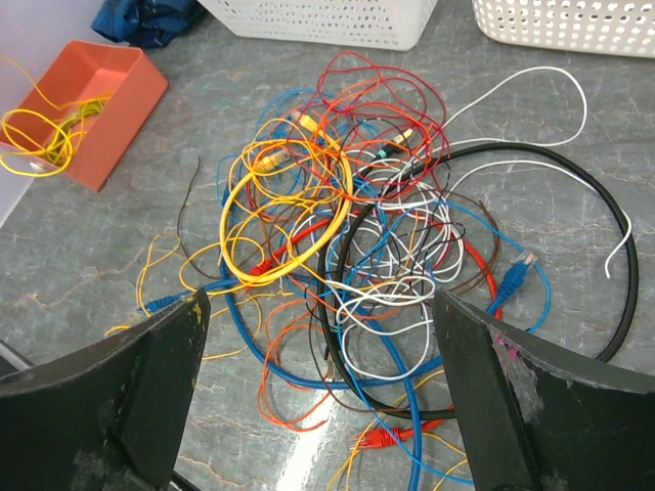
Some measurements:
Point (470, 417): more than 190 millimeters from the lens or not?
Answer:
Nope.
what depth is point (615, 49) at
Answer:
Depth: 367 millimeters.
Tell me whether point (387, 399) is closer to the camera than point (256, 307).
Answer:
Yep.
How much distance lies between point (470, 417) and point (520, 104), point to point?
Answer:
I get 371 millimeters.
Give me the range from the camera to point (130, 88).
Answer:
531 millimeters.
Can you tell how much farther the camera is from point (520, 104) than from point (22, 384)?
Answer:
325 millimeters farther.
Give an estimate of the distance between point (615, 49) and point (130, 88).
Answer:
About 556 millimeters apart.
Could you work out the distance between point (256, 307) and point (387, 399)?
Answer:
Close to 153 millimeters.
